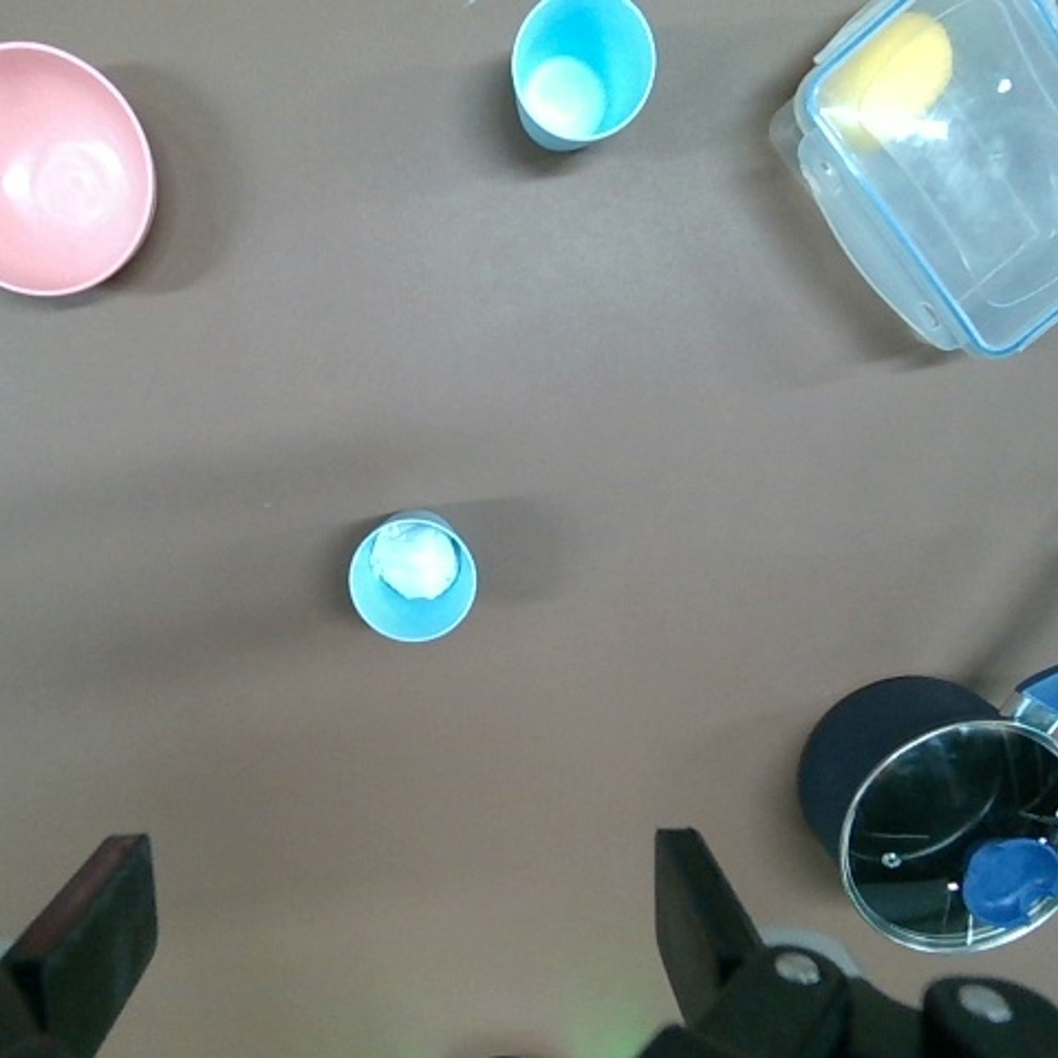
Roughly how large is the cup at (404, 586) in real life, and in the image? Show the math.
True size ≈ 8.1 cm
Opposite edges: (365, 618), (461, 541)
Size in pixels = √((461 − 365)² + (618 − 541)²) = 123 px
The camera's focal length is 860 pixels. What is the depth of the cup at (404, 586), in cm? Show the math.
Depth = focal length × true size / size in pixels = 860 × 8.1 / 123 = 56.6 cm
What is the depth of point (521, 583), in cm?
59.4
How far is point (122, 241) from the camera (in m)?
0.520
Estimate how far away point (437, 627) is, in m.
0.536
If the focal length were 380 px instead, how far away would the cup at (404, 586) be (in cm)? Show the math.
Depth = focal length × true size / size in pixels = 380 × 8.1 / 123 = 25.0 cm
